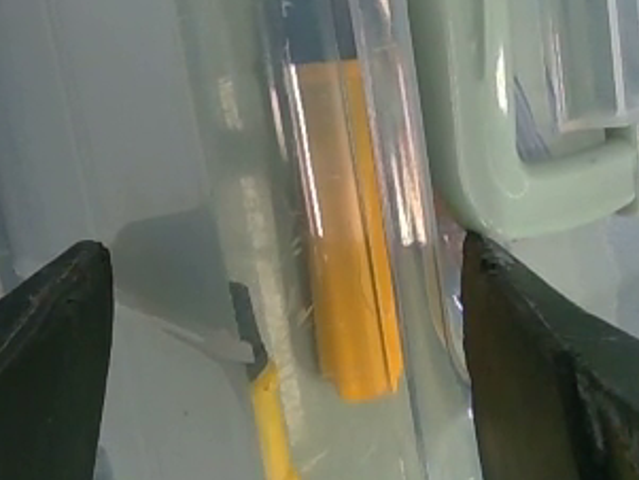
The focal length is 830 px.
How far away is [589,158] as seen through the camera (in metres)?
0.171

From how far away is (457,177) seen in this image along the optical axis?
0.153 metres

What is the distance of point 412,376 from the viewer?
0.166 m

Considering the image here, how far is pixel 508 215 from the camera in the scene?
0.511 feet

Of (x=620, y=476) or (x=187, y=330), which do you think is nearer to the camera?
(x=620, y=476)

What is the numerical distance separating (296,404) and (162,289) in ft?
0.109

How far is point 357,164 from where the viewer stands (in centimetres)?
15.2

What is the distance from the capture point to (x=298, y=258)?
0.153 meters

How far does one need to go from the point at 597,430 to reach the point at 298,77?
0.273ft

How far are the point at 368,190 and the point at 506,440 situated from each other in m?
0.053

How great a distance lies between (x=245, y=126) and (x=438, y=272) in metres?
0.047

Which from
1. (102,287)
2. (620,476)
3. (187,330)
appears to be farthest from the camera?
(187,330)

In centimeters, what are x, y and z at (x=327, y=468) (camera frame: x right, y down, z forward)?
(0.1, 4.3, 16.4)

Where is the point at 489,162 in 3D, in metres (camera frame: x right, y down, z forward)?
(0.031, -0.014, 0.153)

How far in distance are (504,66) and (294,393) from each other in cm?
7.2

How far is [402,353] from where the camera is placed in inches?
6.44

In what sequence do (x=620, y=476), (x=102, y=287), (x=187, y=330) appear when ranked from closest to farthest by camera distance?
1. (x=620, y=476)
2. (x=102, y=287)
3. (x=187, y=330)

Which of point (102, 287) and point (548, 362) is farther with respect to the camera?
point (102, 287)

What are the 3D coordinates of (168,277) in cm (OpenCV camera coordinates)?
(-2.9, 0.7, 15.8)

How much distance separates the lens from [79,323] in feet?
0.394

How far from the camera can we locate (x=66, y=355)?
0.375ft

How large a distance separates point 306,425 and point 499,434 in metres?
0.047
